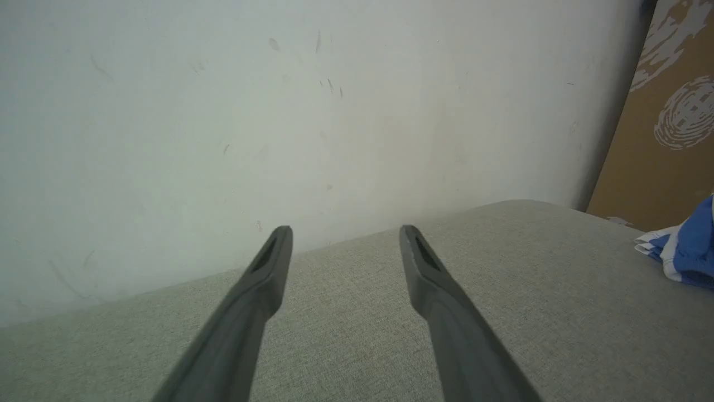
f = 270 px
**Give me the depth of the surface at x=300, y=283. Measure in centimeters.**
28.9

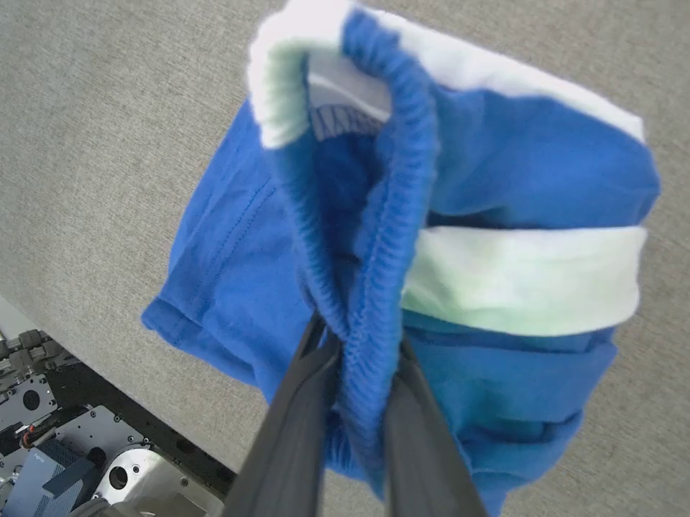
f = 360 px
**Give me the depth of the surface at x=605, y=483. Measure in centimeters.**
15.5

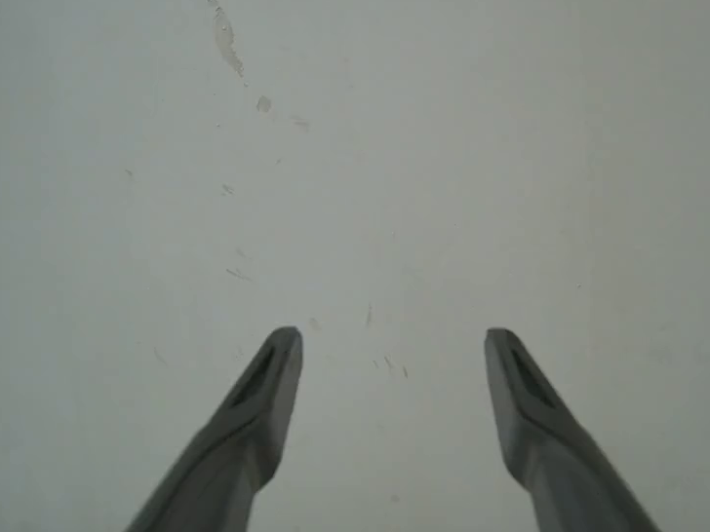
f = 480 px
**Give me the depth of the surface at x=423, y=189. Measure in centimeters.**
49.2

